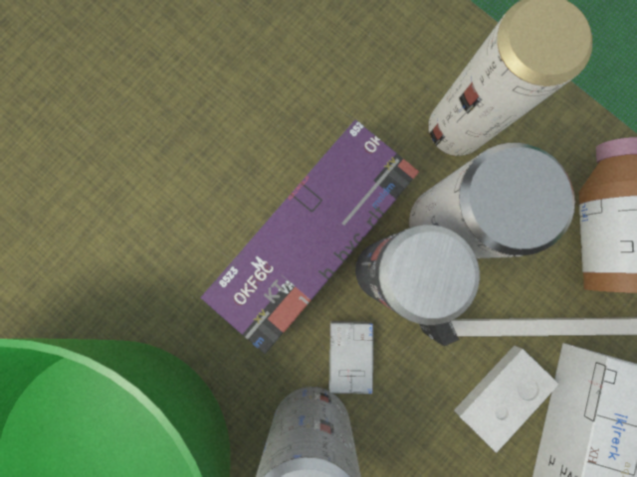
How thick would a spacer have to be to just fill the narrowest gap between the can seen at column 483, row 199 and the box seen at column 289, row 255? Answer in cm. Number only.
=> 1.8
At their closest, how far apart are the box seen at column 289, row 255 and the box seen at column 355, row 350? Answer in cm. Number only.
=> 2.8
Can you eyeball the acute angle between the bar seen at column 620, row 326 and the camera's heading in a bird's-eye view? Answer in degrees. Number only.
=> 89
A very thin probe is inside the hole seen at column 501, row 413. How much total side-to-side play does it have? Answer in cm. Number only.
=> 1.1
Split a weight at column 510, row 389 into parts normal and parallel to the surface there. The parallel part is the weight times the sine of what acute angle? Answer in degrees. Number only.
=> 0
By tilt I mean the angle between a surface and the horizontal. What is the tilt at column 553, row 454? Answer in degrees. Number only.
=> 90
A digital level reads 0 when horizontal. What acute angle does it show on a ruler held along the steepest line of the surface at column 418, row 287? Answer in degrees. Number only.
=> 0
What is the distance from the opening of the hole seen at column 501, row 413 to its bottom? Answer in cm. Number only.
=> 0.4
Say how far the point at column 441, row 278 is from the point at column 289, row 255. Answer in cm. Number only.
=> 11.0
